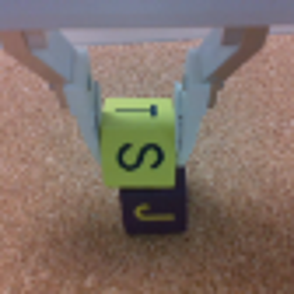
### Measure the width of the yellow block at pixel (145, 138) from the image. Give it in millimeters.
It measures about 34 mm.

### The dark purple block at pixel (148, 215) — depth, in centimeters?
About 19.9 cm from the camera.

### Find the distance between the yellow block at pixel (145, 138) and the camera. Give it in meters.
It's 0.179 m away.

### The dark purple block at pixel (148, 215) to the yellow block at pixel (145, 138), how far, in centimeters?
About 4.6 cm apart.

